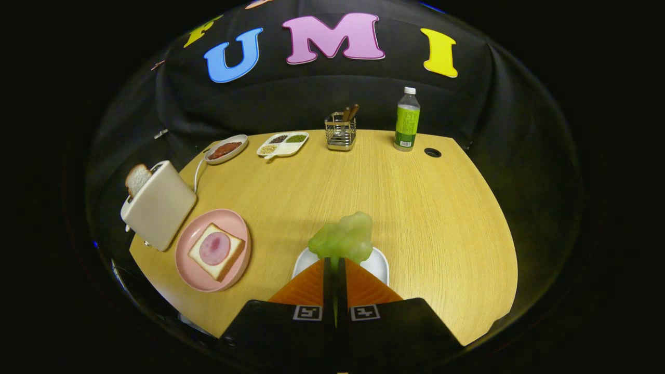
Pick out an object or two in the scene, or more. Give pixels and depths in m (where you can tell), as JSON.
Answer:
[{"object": "pale green lettuce leaf", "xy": [345, 239]}, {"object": "wooden table", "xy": [415, 208], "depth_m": 0.312}, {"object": "small white tray", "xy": [378, 263], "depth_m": 0.222}, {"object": "pink plate", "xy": [188, 259]}, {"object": "cream toaster", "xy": [160, 203]}, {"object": "green-labelled bottle", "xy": [407, 120], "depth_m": 0.380}]

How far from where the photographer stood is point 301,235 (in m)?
0.29

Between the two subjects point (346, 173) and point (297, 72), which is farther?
point (297, 72)

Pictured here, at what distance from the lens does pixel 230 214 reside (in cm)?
29.9

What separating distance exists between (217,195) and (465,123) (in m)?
1.01

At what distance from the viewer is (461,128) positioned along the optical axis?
1.905ft

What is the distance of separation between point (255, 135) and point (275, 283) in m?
0.71

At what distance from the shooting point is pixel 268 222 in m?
0.31

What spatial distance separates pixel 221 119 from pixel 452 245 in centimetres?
100.8

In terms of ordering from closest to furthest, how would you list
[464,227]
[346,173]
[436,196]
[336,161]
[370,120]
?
[464,227], [436,196], [346,173], [336,161], [370,120]

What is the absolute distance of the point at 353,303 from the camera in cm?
7.6

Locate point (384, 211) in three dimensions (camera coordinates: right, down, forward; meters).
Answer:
(0.089, 0.037, 0.315)

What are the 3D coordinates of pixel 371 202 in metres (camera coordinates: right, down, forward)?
(0.067, 0.019, 0.333)

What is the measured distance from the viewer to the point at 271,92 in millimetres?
530

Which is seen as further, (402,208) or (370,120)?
(370,120)

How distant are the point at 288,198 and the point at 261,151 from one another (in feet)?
0.87

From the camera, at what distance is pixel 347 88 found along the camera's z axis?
515 millimetres

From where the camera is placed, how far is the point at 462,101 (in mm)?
474
